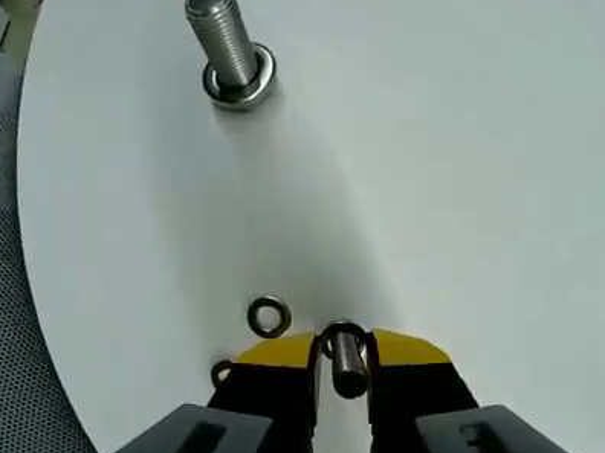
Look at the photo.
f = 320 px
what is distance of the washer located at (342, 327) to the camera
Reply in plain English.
It's 14 cm away.
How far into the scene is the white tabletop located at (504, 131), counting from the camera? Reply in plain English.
14 cm or so.
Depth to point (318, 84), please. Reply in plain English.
Roughly 16 cm.
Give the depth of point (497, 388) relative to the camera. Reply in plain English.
Estimated at 13 cm.
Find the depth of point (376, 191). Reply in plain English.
Approximately 15 cm.
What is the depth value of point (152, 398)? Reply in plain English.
Maybe 14 cm.
